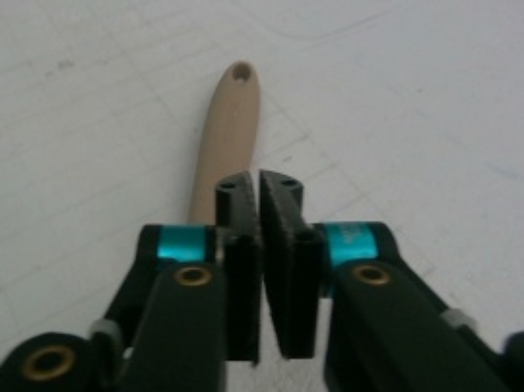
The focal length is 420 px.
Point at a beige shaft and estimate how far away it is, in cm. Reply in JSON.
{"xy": [229, 130], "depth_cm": 18.3}
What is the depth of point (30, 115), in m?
0.20
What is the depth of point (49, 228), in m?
0.17
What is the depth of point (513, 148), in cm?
19.7
